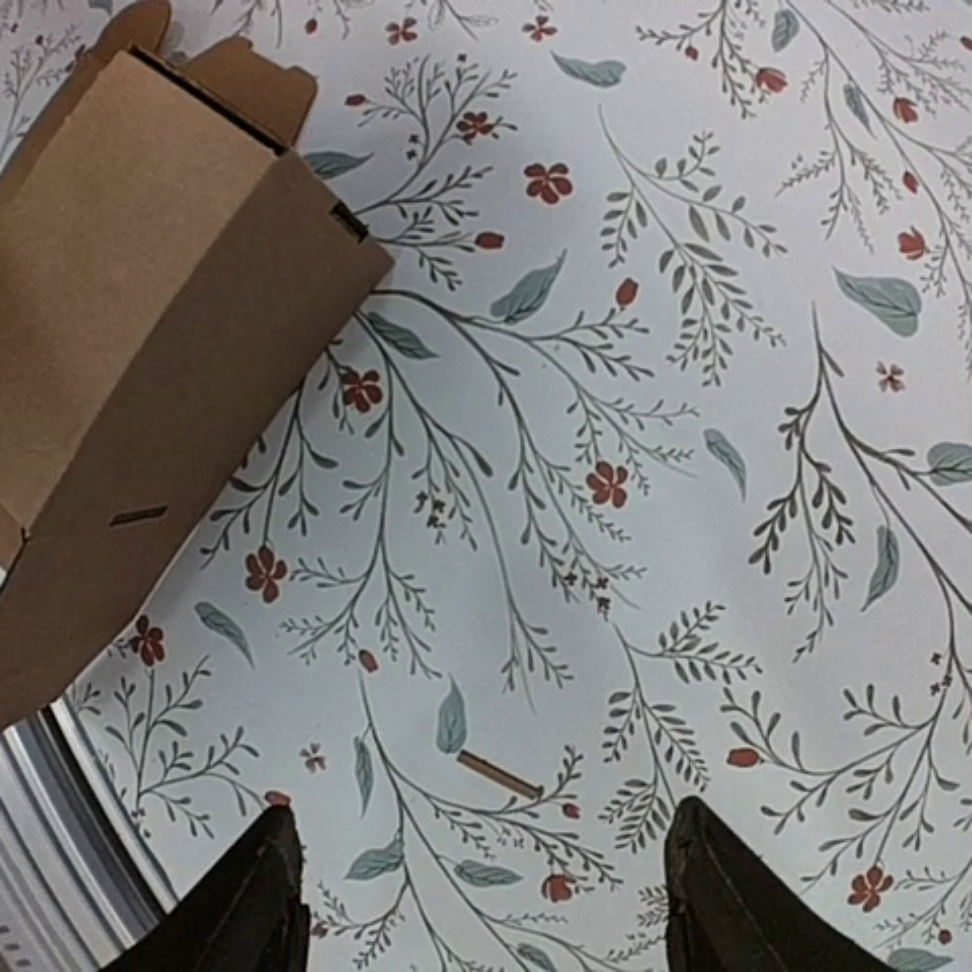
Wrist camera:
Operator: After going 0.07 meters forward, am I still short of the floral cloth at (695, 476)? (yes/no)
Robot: Yes
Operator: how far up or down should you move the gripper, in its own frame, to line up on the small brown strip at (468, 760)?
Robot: 91 millimeters down
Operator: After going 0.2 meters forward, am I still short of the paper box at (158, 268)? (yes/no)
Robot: No
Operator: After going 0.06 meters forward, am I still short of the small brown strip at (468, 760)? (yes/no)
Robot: Yes
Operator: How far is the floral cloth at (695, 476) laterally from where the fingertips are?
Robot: 69 millimeters to the right
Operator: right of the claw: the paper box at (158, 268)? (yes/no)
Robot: No
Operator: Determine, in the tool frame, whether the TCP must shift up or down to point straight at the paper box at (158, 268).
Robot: Up
